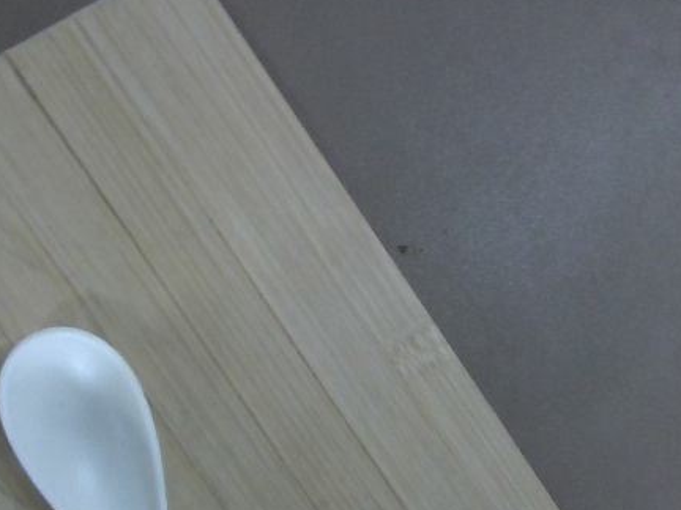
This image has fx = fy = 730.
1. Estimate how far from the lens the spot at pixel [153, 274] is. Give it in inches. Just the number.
8.5
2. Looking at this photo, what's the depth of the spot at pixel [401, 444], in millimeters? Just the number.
227
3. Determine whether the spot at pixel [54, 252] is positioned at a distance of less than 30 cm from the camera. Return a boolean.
True
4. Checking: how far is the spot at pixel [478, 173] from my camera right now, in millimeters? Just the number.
258
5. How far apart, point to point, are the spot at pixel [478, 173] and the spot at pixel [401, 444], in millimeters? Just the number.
97
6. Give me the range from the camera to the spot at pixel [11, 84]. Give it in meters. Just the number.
0.215
